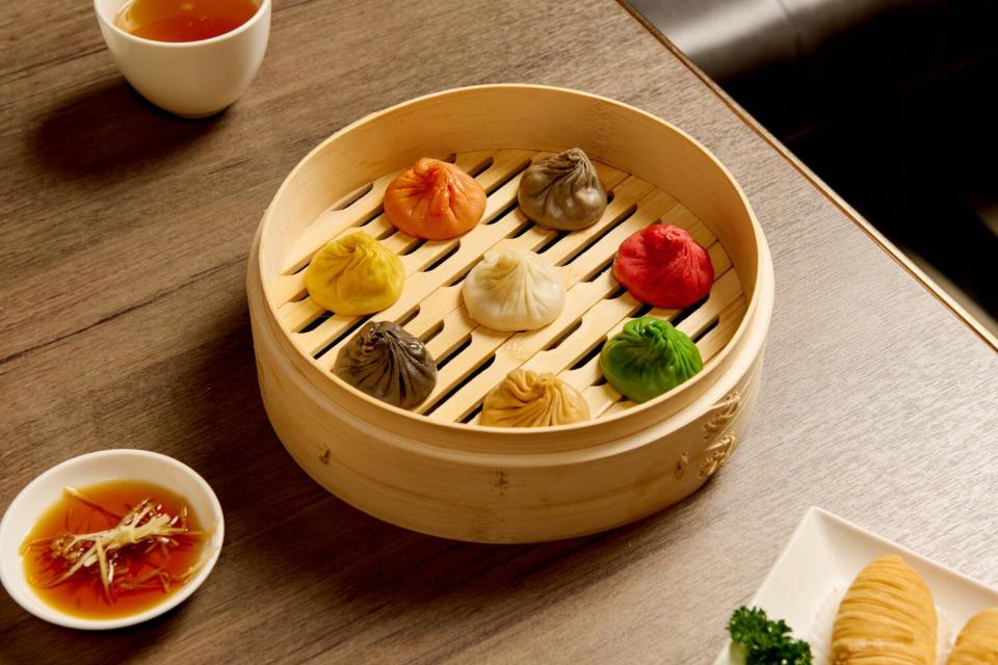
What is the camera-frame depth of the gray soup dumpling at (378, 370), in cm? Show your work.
Edge pixels: (348, 340), (432, 392)
True span parallel to the image plane ≈ 4.4 cm
Apparent span = √((432 − 348)² + (392 − 340)²) = 99 px
Focal length ≈ 2200 px
Distance = focal length × true span / apparent span = 2200 × 4.4 / 99 = 97.8 cm
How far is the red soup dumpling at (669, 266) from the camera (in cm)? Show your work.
Edge pixels: (612, 269), (714, 270)
True span parallel to the image plane ≈ 4.8 cm
Apparent span = √((714 − 612)² + (270 − 269)²) = 102 px
Distance = focal length × true span / apparent span = 2200 × 4.8 / 102 = 103.5 cm
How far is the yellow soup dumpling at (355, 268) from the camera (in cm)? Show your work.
Edge pixels: (305, 273), (405, 273)
True span parallel to the image plane ≈ 4.7 cm
Apparent span = 405 − 305 = 100 px
Distance = focal length × true span / apparent span = 2200 × 4.7 / 100 = 103.4 cm
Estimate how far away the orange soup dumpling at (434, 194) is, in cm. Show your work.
Edge pixels: (383, 199), (486, 199)
True span parallel to the image plane ≈ 5.0 cm
Apparent span = 486 − 383 = 103 px
Distance = focal length × true span / apparent span = 2200 × 5.0 / 103 = 106.8 cm
